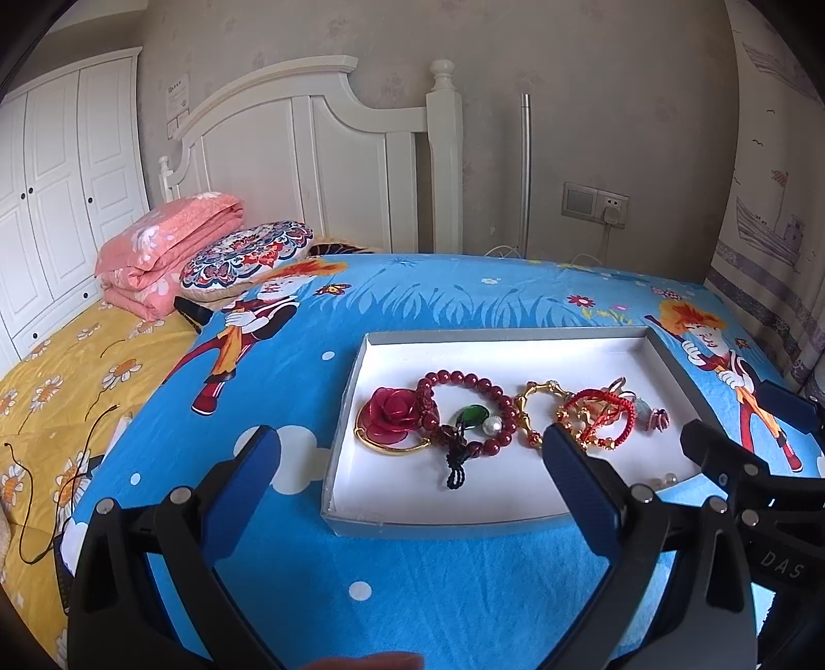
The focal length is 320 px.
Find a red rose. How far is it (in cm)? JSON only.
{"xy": [391, 413], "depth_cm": 21.3}
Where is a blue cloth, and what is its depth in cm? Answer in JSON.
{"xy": [496, 601], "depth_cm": 12.5}
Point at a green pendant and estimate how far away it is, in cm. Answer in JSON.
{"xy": [474, 415], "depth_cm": 23.0}
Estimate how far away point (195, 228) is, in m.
0.854
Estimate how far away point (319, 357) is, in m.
0.307
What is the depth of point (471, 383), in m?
0.255
